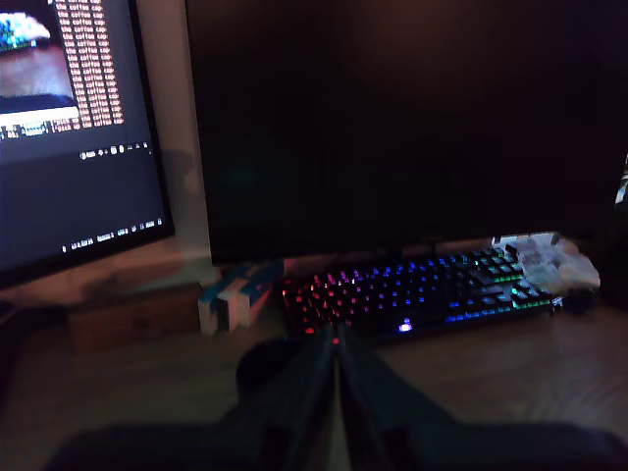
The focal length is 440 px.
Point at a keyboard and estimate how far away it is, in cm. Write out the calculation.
Location: (410, 296)
Edges: (285, 310), (529, 283)
Size in pixels = √((529 − 285)² + (310 − 283)²) = 245 px
True size ≈ 33.4 cm
Depth = focal length × true size / size in pixels = 440 × 33.4 / 245 = 60.0 cm
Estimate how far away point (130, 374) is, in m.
0.490
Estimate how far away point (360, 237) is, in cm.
52.4
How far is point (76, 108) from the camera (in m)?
0.414
